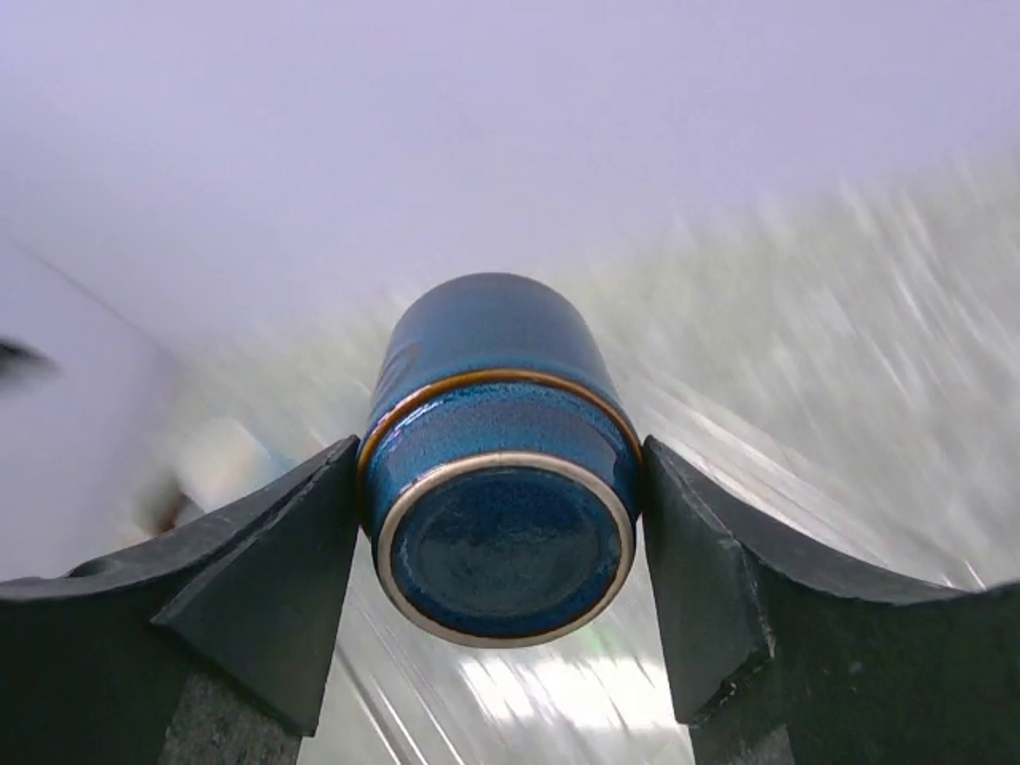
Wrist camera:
To grasp the dark blue mug near 498,455, the gripper must open about 5.9 centimeters.
Along its longest axis, the dark blue mug near 498,455 measures 9.3 centimeters.
